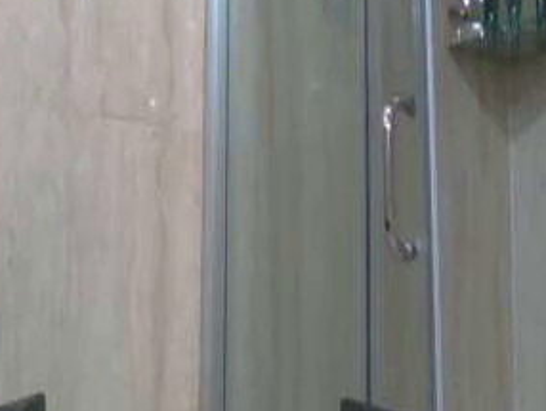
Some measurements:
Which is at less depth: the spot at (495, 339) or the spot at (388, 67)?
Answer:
Should be the spot at (388, 67).
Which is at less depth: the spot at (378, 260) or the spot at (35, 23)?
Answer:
Should be the spot at (378, 260).
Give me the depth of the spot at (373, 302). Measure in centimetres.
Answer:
Approximately 82.9 cm.
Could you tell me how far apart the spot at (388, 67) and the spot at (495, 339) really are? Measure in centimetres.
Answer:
I'd say 87.0 cm.
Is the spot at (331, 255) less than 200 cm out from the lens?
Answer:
Yes
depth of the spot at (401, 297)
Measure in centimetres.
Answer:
Approximately 81.3 cm.
